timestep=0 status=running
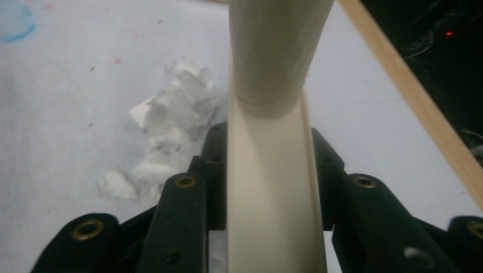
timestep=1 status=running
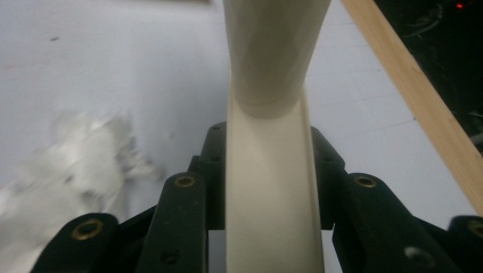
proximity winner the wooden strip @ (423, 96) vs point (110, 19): Point (110, 19).
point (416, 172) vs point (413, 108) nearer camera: Point (416, 172).
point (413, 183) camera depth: 19 cm.
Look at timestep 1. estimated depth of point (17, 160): 12 cm.
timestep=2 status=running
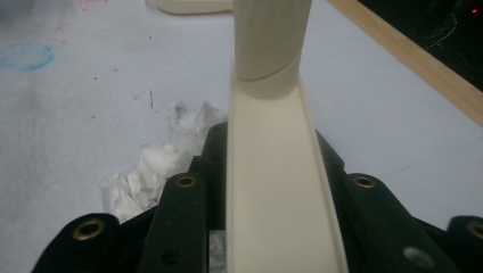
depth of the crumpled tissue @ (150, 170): 17 cm.
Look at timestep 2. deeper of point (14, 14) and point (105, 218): Point (14, 14).
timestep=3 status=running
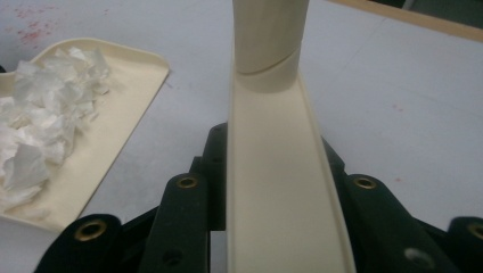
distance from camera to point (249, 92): 11 cm.
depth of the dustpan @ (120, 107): 22 cm.
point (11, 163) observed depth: 16 cm.
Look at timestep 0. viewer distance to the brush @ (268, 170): 8 cm.
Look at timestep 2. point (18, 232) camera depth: 14 cm.
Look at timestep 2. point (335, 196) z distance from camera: 7 cm.
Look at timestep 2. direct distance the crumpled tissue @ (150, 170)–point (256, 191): 11 cm.
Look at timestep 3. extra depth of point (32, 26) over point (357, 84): 7 cm.
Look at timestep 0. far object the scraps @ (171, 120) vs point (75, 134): The scraps @ (171, 120).
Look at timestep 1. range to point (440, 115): 28 cm.
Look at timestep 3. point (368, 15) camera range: 35 cm.
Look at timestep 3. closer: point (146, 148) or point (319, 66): Point (146, 148).
